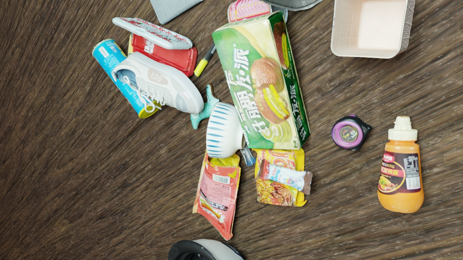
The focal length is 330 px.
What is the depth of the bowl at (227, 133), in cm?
68.2
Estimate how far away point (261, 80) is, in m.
0.569
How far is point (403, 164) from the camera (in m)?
0.491
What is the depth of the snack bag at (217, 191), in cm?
77.4
